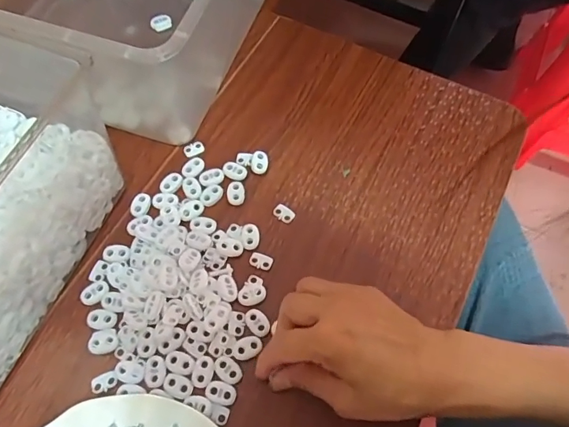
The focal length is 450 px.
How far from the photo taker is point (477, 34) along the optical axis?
78.7cm

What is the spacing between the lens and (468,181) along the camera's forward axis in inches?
16.49

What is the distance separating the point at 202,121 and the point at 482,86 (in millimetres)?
906

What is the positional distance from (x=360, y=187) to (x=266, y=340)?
16.2cm

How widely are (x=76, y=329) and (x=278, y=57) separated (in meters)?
0.326

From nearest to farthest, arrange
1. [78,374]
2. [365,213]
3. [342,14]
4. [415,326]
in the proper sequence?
[415,326], [78,374], [365,213], [342,14]

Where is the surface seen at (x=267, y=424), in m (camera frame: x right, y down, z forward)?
(-0.012, 0.151, 0.323)

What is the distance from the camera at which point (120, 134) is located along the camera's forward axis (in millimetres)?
433

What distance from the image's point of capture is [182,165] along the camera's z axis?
1.373 ft

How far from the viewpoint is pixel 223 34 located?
49.1cm

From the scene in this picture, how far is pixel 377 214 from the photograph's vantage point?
404mm

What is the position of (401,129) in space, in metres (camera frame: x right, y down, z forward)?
(0.115, -0.083, 0.445)

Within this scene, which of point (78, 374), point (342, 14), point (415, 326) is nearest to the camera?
point (415, 326)

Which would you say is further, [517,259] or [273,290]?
[517,259]

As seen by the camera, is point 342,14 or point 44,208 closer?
point 44,208

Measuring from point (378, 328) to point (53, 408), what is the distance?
251mm

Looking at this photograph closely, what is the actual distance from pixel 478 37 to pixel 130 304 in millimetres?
752

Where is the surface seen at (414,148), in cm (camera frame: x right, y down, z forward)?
(12.5, -6.3, 43.7)

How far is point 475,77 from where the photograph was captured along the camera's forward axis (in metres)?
1.103

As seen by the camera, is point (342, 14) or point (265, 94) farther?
point (342, 14)

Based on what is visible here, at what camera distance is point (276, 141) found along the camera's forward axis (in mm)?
434

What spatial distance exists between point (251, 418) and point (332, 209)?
183 mm

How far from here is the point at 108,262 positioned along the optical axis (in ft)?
1.234
